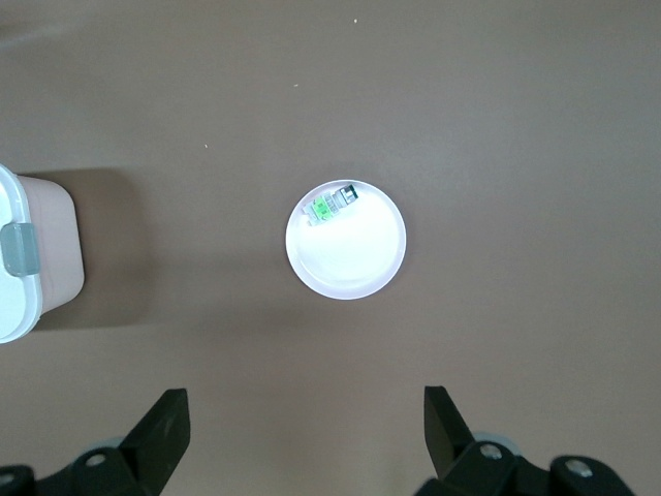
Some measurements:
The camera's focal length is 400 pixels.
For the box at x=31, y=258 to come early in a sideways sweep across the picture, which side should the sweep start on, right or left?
left
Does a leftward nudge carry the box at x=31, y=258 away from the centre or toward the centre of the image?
away from the centre
